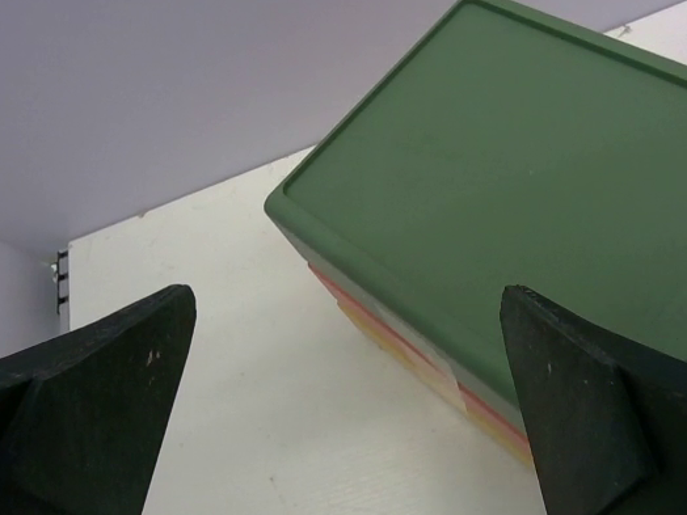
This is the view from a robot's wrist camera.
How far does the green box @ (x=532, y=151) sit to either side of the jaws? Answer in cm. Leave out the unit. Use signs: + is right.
8.7
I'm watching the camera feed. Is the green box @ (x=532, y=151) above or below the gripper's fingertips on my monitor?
above
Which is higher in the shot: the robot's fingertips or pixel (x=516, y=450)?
the robot's fingertips
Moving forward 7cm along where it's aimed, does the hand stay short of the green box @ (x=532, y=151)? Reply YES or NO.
YES
